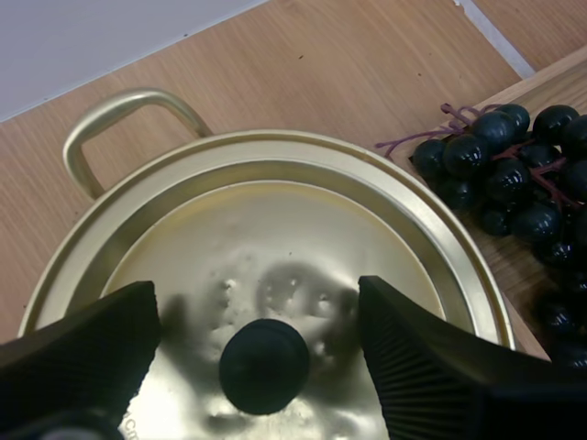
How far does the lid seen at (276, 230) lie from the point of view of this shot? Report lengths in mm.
137 millimetres

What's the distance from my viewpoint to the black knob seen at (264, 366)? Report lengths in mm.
96 millimetres

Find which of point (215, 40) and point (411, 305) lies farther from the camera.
Point (215, 40)

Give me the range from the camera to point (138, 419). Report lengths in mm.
119 millimetres

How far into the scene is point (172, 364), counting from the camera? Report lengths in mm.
122 millimetres

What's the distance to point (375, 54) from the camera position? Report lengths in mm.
246 millimetres

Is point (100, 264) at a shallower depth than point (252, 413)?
Nope

